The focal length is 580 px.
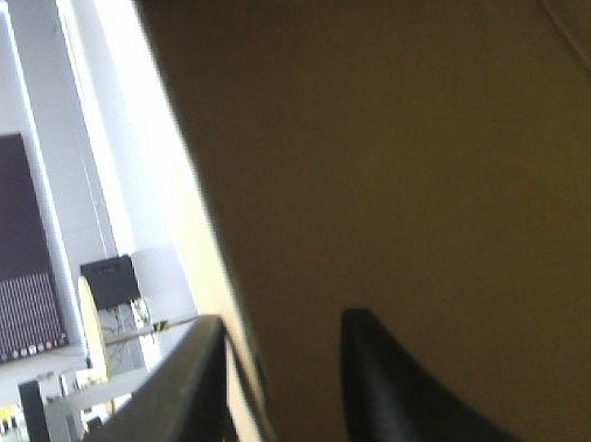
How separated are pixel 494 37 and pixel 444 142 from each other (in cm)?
4.5

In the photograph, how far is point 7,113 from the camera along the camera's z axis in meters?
4.12

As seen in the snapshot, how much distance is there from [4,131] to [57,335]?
150.4cm

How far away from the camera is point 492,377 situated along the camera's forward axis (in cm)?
16.0

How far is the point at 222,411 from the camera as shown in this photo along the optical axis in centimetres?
10.7

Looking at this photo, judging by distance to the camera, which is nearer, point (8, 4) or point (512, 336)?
point (512, 336)

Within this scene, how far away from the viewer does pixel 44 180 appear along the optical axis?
13.610 feet

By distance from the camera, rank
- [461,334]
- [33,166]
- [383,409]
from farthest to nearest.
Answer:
[33,166]
[461,334]
[383,409]

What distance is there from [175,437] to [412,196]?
0.12 m

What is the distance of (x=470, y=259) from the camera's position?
0.17 m

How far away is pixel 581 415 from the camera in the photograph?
0.523ft

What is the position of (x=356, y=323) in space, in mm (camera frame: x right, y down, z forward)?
(11, 19, 108)

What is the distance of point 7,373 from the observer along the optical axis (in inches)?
150.83

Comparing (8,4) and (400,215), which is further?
(8,4)

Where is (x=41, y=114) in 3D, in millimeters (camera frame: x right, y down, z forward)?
(-1873, -786, 4212)

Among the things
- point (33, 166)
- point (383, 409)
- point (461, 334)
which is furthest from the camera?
point (33, 166)

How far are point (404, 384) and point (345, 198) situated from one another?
8.6cm

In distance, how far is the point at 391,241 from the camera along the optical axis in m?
0.17

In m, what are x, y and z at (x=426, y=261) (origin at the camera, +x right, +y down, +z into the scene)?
(0.037, 0.012, 0.166)

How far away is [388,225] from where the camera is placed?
0.17 m

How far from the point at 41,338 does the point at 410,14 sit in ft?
13.84

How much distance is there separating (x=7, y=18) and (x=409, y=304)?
487.8 cm
